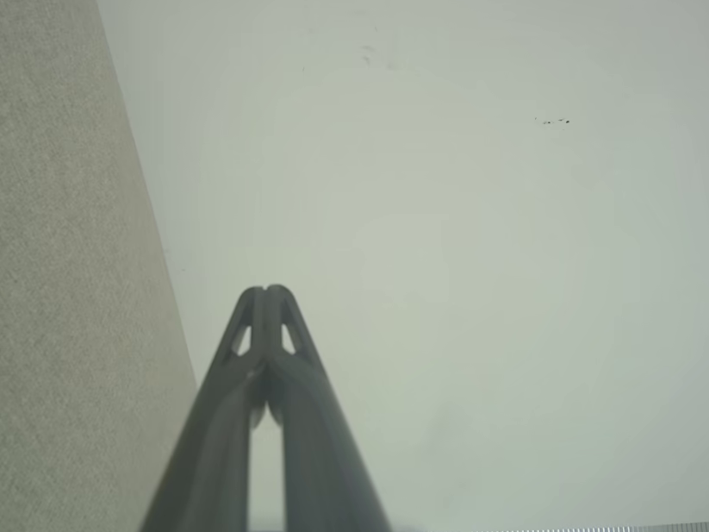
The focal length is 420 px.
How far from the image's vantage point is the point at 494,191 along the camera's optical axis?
25.67 inches

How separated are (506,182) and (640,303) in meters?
0.335

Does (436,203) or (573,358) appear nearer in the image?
(436,203)

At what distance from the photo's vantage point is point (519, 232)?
2.267 ft

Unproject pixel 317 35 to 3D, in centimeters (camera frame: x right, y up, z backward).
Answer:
(-4.5, 27.8, -50.7)

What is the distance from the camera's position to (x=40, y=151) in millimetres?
206

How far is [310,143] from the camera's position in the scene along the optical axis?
579 millimetres

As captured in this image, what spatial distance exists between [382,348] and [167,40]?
603 millimetres

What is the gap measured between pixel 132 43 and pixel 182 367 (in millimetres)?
395

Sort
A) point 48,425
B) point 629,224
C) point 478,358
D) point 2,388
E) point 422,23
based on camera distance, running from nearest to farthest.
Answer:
point 2,388 < point 48,425 < point 422,23 < point 629,224 < point 478,358

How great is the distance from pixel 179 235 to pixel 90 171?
0.381m

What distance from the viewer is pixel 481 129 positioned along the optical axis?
600mm

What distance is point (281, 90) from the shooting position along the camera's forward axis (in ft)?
1.755

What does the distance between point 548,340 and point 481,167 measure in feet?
1.151

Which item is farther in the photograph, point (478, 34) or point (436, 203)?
point (436, 203)

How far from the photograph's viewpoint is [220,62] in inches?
19.94

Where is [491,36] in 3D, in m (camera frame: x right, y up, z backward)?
(0.162, 0.276, -0.536)

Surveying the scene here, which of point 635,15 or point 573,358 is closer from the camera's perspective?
point 635,15

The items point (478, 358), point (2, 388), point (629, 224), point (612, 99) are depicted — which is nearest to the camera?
point (2, 388)

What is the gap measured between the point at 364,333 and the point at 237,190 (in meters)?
0.349

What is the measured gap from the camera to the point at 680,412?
909mm

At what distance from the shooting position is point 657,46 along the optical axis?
55.6cm

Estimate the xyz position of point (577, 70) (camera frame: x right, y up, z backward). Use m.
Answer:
(0.273, 0.242, -0.566)
